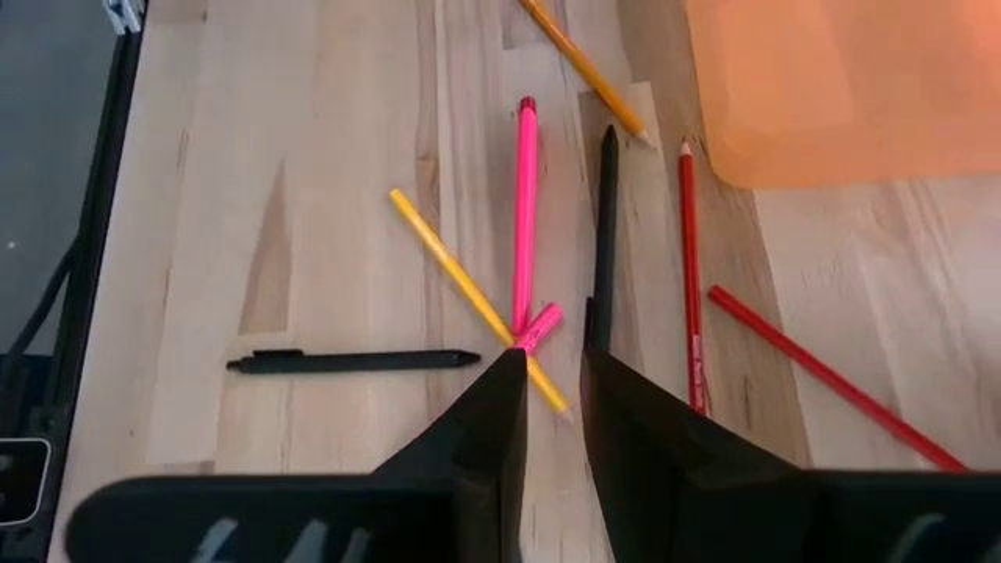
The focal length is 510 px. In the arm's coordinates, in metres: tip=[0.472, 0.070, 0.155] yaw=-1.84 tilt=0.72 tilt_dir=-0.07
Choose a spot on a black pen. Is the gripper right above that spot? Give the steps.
Black pen: at (602, 235)
Going straight down, the gripper lands at: (584, 420)
Offset right in the picture ≈ 0.014 m
Offset up in the picture ≈ 0.098 m
Picture right, in the arm's axes = (cos(yaw), sin(yaw)) = (cos(-1.84), sin(-1.84)) = (-0.266, -0.964)
Picture up, in the arm's axes = (-sin(yaw), cos(yaw)) = (0.964, -0.266)
Move = offset right × picture right + offset up × picture up = 0.014 × (-0.266, -0.964) + 0.098 × (0.964, -0.266) = (0.091, -0.040) m
Target = tip + move = (0.472, 0.070) + (0.091, -0.040) = (0.563, 0.030) m
Length of the move = √(0.091² + (-0.040)²) = 0.099 m
Lined up (within 0.02 m)? 0.099 ≥ 0.02, so no
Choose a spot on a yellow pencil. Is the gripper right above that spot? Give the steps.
Yellow pencil: at (471, 293)
Going straight down, the gripper lands at: (584, 420)
Offset right in the picture ≈ -0.059 m
Offset up in the picture ≈ 0.068 m
Picture right, in the arm's axes = (cos(yaw), sin(yaw)) = (cos(-1.84), sin(-1.84)) = (-0.266, -0.964)
Picture up, in the arm's axes = (-sin(yaw), cos(yaw)) = (0.964, -0.266)
Move = offset right × picture right + offset up × picture up = -0.059 × (-0.266, -0.964) + 0.068 × (0.964, -0.266) = (0.081, 0.039) m
Target = tip + move = (0.472, 0.070) + (0.081, 0.039) = (0.553, 0.109) m
Length of the move = √(0.081² + 0.039²) = 0.090 m
Lined up (within 0.02 m)? 0.090 ≥ 0.02, so no
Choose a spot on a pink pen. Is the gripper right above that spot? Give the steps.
Pink pen: at (526, 211)
Going straight down, the gripper lands at: (584, 420)
Offset right in the picture ≈ -0.027 m
Offset up in the picture ≈ 0.113 m
Picture right, in the arm's axes = (cos(yaw), sin(yaw)) = (cos(-1.84), sin(-1.84)) = (-0.266, -0.964)
Picture up, in the arm's axes = (-sin(yaw), cos(yaw)) = (0.964, -0.266)
Move = offset right × picture right + offset up × picture up = -0.027 × (-0.266, -0.964) + 0.113 × (0.964, -0.266) = (0.116, -0.004) m
Target = tip + move = (0.472, 0.070) + (0.116, -0.004) = (0.588, 0.066) m
Length of the move = √(0.116² + (-0.004)²) = 0.116 m
Lined up (within 0.02 m)? 0.116 ≥ 0.02, so no
